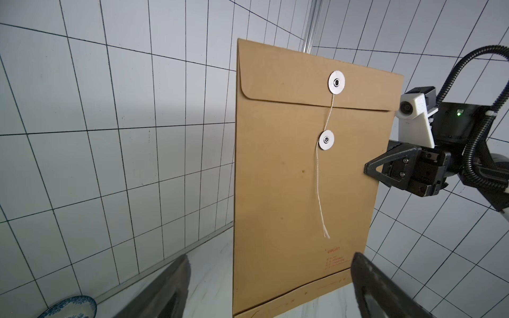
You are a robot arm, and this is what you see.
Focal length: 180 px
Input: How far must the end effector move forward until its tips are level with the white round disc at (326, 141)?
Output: 0.148 m
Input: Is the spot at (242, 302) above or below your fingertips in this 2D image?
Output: below
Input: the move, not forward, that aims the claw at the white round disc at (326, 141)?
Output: right 0.079 m / up 0.005 m
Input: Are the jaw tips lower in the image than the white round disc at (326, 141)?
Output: yes
